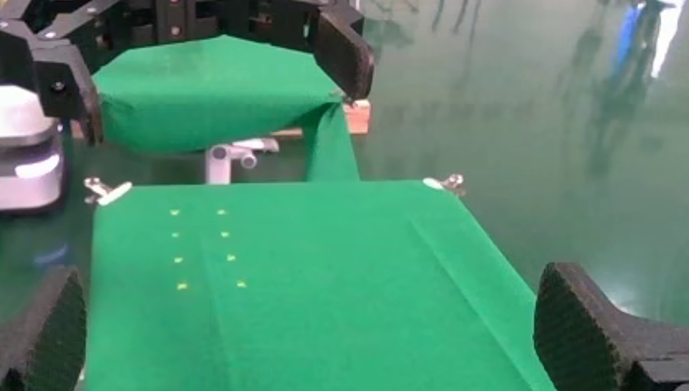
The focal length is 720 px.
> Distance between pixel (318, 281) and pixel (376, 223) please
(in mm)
158 millimetres.
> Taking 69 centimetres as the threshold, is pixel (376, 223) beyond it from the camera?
Yes.
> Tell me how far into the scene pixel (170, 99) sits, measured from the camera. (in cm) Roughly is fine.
149 centimetres.
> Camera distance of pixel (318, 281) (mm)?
876 millimetres.
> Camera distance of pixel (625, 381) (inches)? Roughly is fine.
5 inches.
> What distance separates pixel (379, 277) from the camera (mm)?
889 millimetres.
